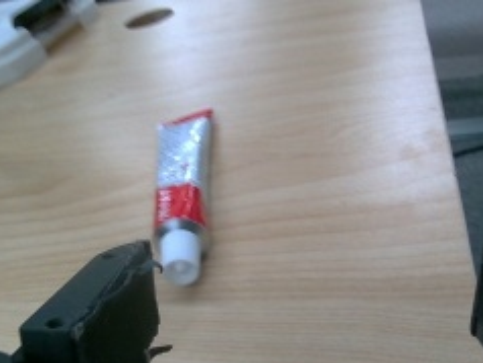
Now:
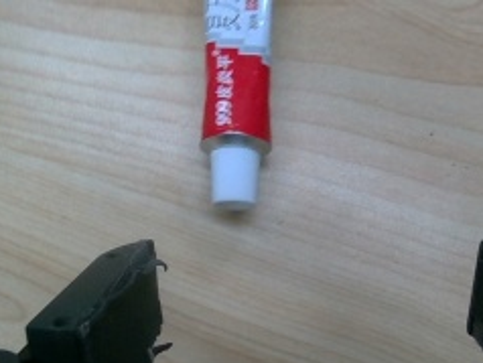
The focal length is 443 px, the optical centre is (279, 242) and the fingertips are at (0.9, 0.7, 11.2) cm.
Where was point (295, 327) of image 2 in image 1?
out of view
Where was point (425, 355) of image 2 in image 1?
[400, 360]
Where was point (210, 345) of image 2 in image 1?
out of view
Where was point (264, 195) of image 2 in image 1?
[215, 277]
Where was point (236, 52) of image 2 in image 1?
[174, 186]
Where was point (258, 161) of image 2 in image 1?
[198, 240]
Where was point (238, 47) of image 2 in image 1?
[175, 184]
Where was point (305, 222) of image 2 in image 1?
[251, 285]
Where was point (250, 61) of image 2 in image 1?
[183, 187]
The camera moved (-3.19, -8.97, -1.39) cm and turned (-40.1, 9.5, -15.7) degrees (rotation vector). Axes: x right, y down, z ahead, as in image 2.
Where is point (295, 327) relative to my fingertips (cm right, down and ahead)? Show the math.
Same point in image 1: out of view, so can't triangulate
Depth by eye ≈ 14.0 cm
Right of the camera = (x - centre x) · depth / focal length = (295 - 279) · 14.0 / 443 = 0.5 cm
Down from the camera = (y - centre y) · depth / focal length = (327 - 242) · 14.0 / 443 = 2.7 cm
From the fingertips = (right, down, depth) - fingertips = (0.5, 2.7, 14.0) - (0.9, 0.7, 11.2) = (-0.4, 2.0, 2.8) cm
Between the fingers? no
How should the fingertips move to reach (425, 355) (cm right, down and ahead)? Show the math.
Same point in image 1: (400, 360)
Lens distortion: small
With the camera's turn undone = (400, 360) rotated by (40.1, -9.5, 15.7) degrees = (333, 58)
Shift in y = 58 - 355 = -297 px
Pixels from centre = 58 - 242 = -184 px
Depth = (focal length · move down - pixels from centre · move ahead) / shift = (443 · (-8.97) - (-184) · (-1.39)) / (-297) = (-3973.71 - 255.76) / (-297) = -4229.47 / (-297) = 14.2 cm
Right of the camera = (x - centre x) · depth / focal length = (425 - 279) · 14.2 / 443 = 4.7 cm
Down from the camera = (y - centre y) · depth / focal length = (355 - 242) · 14.2 / 443 = 3.6 cm
From the fingertips = (right, down, depth) - fingertips = (4.7, 3.6, 14.2) - (0.9, 0.7, 11.2) = (3.8, 2.9, 3.0) cm
Between the fingers? no
